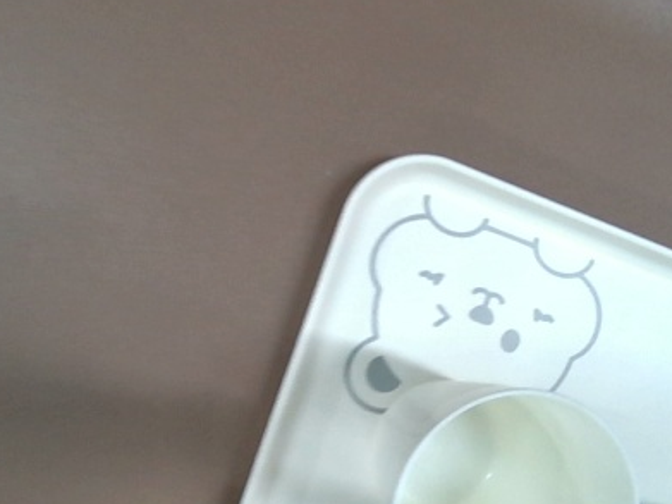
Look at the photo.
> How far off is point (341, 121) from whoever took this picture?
27.1 cm.
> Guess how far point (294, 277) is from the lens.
26.6 cm.
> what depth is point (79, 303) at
25.5 cm.
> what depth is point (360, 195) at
25.8 cm.
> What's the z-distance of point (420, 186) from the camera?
26.7 cm.
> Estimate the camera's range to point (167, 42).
26.4 cm.
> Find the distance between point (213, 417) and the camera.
25.9 cm.
